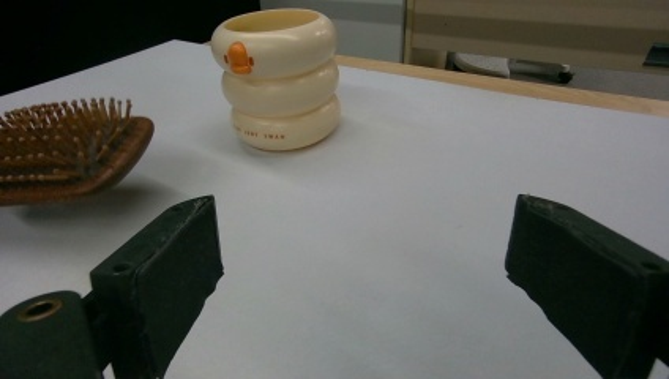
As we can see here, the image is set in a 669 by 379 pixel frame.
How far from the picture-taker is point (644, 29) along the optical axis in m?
1.04

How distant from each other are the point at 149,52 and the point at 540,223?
0.66 meters

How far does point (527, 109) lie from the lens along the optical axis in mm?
337

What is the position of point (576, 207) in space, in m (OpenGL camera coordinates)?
(0.160, -0.012, -0.224)

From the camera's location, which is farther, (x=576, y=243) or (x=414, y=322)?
(x=414, y=322)

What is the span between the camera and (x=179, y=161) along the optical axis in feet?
0.99

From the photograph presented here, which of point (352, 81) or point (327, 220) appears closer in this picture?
point (327, 220)

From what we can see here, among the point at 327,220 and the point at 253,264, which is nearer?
the point at 253,264

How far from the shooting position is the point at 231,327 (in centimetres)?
17.6

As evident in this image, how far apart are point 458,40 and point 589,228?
4.783 ft

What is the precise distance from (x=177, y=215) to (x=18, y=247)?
0.24 metres

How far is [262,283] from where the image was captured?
0.20 m

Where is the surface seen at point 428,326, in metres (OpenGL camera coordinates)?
(0.047, -0.068, -0.169)

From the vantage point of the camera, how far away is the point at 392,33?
142.4cm

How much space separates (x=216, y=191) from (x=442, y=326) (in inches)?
7.32

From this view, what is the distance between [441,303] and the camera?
17.8cm

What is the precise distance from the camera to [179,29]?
4.683ft

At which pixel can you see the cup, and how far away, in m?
(276, 78), 0.261 m
